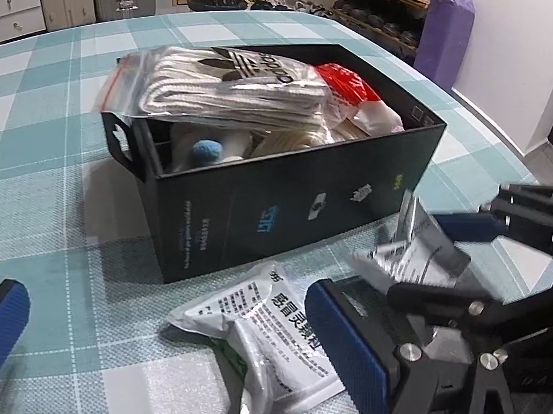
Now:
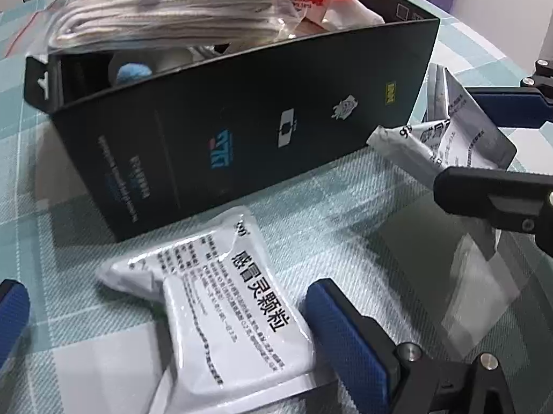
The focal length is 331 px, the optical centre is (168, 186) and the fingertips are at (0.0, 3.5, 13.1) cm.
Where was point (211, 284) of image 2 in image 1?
[259, 320]
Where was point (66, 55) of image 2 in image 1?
[151, 120]
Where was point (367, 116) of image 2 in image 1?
[377, 199]
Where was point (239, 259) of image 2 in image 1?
[278, 300]
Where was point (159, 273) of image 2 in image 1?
[226, 315]
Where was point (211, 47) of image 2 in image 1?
[268, 132]
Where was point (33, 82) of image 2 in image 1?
[111, 136]
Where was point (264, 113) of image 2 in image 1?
[305, 195]
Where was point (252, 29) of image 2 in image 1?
[302, 123]
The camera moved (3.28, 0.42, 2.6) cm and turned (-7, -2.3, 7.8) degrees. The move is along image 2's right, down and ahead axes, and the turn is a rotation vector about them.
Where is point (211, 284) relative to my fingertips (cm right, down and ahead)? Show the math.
Same point in image 1: (259, 320)
Lens distortion: too large to triangulate
Depth by eye ≈ 11.8 cm
Right of the camera = (x − centre x) × depth ÷ focal length = (211 − 168) × 11.8 ÷ 331 = 1.5 cm
Down from the camera = (y − centre y) × depth ÷ focal length = (284 − 186) × 11.8 ÷ 331 = 3.5 cm
From the fingertips = (right, down, depth) − fingertips = (1.5, 3.5, 11.8) − (0.0, 3.5, 13.1) = (1.5, 0.0, -1.3) cm
Is that point where the fingertips would close? yes
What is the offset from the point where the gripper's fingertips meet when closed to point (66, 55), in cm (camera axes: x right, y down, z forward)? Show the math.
Same point in image 1: (151, 120)
Lens distortion: too large to triangulate
Depth by eye ≈ 12.2 cm
Right of the camera ≈ -4.1 cm
Down from the camera ≈ -5.3 cm
From the fingertips = (right, down, depth) − fingertips = (-4.1, -5.3, 12.2) − (0.0, 3.5, 13.1) = (-4.1, -8.8, -0.9) cm
Is that point where the fingertips would close? no
